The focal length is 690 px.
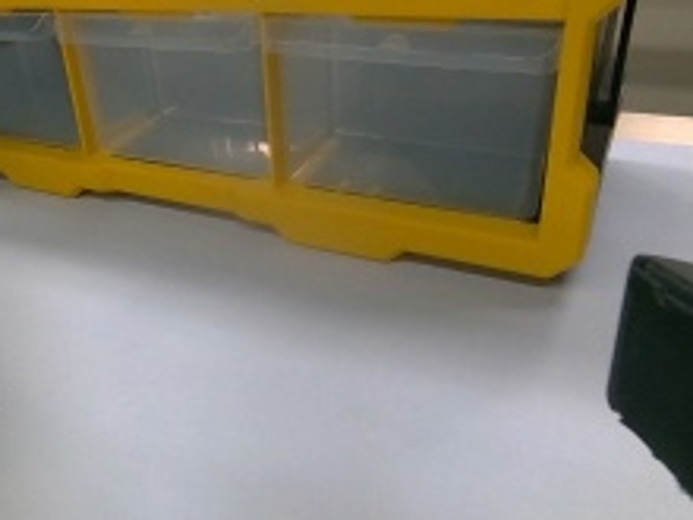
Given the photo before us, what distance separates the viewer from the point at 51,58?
0.350m

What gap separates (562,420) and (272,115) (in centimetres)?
17.2

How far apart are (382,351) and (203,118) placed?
0.152 metres

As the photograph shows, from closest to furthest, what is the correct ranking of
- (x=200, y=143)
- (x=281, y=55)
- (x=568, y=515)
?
(x=568, y=515) → (x=281, y=55) → (x=200, y=143)

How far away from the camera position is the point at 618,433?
0.755 feet

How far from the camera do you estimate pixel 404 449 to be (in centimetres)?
22.3

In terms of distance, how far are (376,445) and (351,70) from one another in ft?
0.507

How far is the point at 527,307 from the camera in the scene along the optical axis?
0.285 m

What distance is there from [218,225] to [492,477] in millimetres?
187

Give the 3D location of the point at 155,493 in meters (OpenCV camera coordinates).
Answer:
(-0.058, 0.071, 0.205)

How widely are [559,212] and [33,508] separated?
21.4 centimetres

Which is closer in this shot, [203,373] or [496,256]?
[203,373]

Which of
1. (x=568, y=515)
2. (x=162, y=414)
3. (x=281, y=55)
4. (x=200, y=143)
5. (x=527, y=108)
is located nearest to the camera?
(x=568, y=515)

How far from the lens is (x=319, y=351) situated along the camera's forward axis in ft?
0.861

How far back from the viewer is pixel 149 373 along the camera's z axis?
251mm

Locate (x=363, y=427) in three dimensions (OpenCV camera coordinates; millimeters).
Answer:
(5, 54, 230)

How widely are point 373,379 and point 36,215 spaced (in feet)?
0.721

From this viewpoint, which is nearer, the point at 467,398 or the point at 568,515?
the point at 568,515

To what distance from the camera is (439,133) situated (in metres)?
0.292

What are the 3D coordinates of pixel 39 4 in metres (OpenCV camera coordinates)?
(-0.155, -0.130, 0.323)

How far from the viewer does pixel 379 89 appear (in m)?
0.292

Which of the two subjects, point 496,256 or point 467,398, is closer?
point 467,398

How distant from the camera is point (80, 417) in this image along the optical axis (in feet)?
0.757
